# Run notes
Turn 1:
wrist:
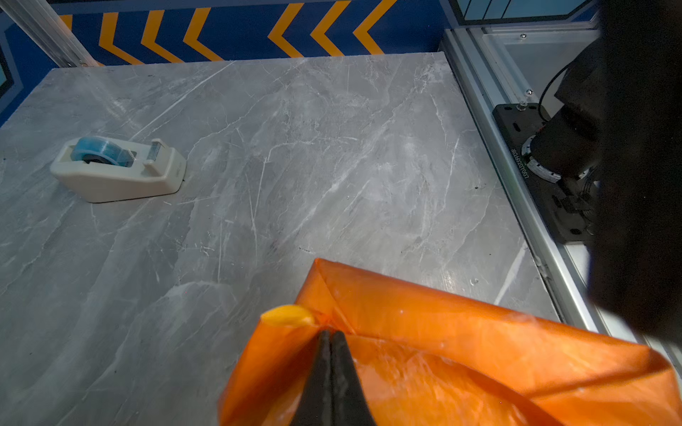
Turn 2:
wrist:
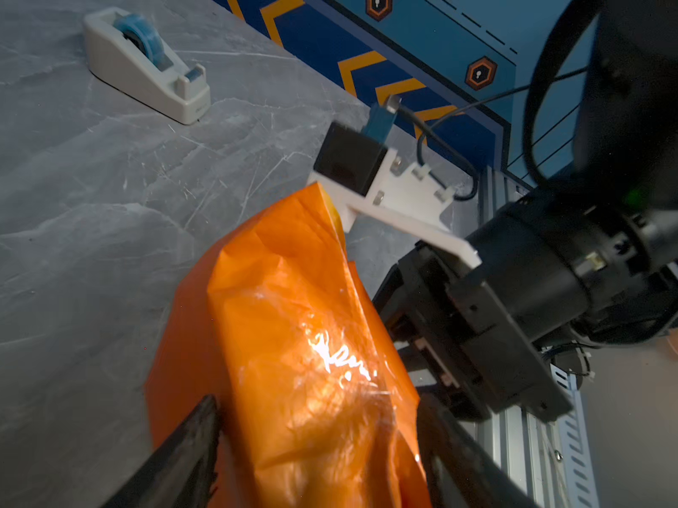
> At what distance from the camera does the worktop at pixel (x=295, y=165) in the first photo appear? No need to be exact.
311 mm
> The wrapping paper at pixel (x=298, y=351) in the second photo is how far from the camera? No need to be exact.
91 mm
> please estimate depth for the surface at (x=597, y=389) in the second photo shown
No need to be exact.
389 mm
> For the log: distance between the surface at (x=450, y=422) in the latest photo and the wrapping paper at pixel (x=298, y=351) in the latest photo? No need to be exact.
47 mm
